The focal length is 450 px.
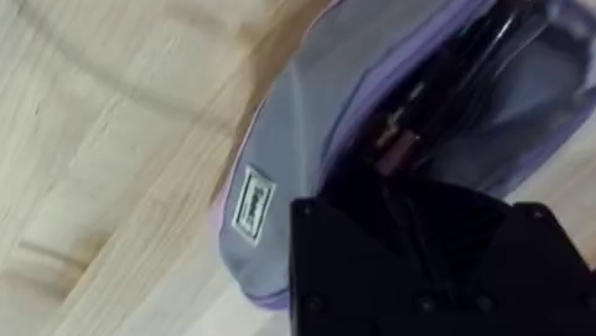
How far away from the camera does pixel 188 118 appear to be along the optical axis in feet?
0.848

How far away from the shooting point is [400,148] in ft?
0.637

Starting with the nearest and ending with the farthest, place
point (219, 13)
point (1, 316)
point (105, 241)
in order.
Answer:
point (219, 13) → point (105, 241) → point (1, 316)

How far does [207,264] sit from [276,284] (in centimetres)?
11.4

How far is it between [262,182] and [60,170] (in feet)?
0.453

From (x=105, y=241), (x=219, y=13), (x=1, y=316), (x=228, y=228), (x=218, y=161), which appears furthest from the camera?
(x=1, y=316)

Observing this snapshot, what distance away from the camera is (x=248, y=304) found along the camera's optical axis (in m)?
0.340

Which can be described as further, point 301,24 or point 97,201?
point 97,201

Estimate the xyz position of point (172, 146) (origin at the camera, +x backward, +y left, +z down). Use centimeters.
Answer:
(-26.7, 7.5, -1.3)

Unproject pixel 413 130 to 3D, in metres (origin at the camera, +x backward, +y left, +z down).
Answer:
(-0.193, -0.049, -0.016)

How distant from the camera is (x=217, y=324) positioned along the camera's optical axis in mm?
349

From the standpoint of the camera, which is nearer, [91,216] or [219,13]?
[219,13]

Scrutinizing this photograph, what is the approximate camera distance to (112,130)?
0.257m

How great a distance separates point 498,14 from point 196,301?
0.883 ft

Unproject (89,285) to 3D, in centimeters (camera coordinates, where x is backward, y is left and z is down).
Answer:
(-31.6, 14.6, 8.3)

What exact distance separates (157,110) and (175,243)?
0.097 meters

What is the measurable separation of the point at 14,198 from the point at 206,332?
170 millimetres

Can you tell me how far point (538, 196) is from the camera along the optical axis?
0.317 m

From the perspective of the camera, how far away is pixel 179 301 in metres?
0.332

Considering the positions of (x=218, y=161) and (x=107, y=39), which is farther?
(x=218, y=161)

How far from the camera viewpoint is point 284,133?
0.658 feet

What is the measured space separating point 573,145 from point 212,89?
233mm

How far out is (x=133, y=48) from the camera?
235 millimetres
